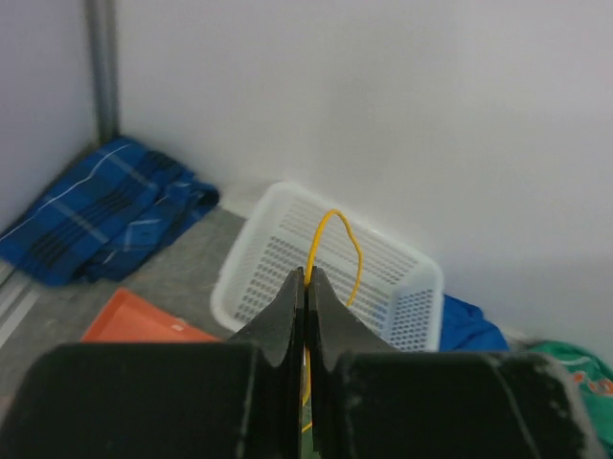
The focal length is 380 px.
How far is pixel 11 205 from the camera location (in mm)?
493

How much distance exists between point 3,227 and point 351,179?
0.49 m

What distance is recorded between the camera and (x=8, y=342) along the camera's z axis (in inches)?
18.63

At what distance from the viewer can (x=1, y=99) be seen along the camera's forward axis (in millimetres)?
392

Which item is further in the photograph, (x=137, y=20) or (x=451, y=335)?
(x=451, y=335)

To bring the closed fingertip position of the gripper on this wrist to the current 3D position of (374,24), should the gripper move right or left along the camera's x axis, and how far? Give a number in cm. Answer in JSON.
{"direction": "right", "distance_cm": 6.7}

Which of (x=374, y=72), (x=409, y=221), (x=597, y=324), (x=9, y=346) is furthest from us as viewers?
(x=597, y=324)

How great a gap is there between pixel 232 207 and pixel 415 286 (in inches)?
14.42

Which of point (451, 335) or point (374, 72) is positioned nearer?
point (374, 72)

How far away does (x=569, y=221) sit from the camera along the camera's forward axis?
21.02 inches

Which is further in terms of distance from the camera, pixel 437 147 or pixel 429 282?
pixel 429 282

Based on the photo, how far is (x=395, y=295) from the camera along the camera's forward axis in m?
0.72

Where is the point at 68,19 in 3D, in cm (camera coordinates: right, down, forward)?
(-28.1, -24.4, 42.8)

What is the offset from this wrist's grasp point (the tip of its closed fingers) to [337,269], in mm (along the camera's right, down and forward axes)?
(50, 54, 560)

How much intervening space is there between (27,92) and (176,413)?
53.0 cm

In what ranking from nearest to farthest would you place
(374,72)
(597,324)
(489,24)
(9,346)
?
(489,24) < (374,72) < (9,346) < (597,324)

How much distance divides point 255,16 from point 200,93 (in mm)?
151

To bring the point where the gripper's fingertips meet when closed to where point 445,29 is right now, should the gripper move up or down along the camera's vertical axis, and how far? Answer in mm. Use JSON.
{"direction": "up", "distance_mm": 225}

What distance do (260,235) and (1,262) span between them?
36.2 centimetres

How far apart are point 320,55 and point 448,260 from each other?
1.409 ft

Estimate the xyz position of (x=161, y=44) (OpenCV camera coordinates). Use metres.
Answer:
(-0.196, -0.243, 0.484)

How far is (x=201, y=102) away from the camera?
545 mm

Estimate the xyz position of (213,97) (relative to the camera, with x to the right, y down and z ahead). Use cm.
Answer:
(-14.1, -19.0, 53.1)

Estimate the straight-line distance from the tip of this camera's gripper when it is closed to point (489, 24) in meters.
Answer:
0.36

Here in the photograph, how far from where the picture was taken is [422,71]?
420 mm

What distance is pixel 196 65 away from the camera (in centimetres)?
49.5

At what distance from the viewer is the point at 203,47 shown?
0.47 m
